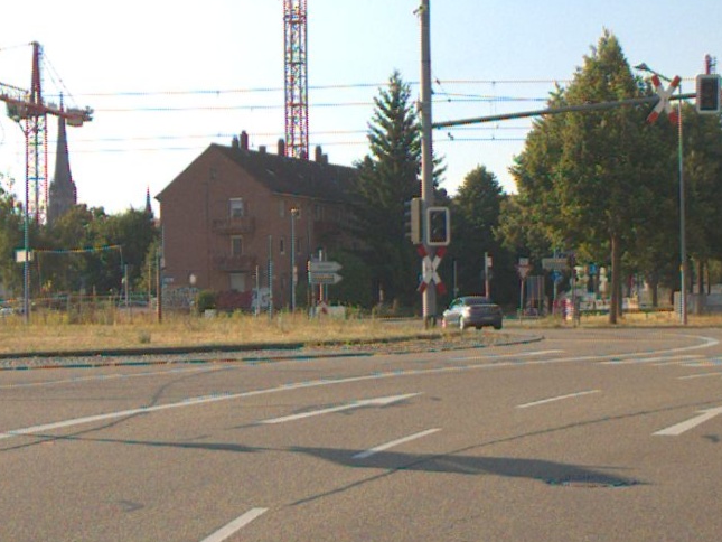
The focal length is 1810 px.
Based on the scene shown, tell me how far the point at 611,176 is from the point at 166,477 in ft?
211

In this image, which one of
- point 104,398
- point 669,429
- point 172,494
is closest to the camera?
point 172,494

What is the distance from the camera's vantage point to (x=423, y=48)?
160 feet

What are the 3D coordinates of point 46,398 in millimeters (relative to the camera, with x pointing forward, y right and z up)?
(23379, -4103, -1582)

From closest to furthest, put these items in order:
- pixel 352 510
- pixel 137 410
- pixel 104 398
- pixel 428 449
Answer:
pixel 352 510
pixel 428 449
pixel 137 410
pixel 104 398

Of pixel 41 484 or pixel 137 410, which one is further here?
pixel 137 410

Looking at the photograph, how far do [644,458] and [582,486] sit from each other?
2262 mm

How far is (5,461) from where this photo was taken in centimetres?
1576

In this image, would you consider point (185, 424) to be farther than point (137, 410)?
No

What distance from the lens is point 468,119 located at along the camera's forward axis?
48773mm

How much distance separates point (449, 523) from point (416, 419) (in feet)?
27.7

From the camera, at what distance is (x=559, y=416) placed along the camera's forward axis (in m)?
20.5

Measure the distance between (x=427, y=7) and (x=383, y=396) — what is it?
2659cm

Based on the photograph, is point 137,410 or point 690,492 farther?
point 137,410

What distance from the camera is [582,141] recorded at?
255 feet

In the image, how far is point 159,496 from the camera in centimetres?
1334

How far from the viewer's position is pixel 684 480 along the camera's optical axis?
14343 millimetres

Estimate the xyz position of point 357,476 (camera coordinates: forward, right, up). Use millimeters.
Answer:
(14597, -33, -1583)

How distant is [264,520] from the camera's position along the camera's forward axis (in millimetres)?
11840

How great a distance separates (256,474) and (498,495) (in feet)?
7.72

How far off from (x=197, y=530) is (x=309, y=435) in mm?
7127

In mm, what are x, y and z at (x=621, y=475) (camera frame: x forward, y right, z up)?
(14964, 2138, -1598)

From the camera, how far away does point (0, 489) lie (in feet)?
44.6
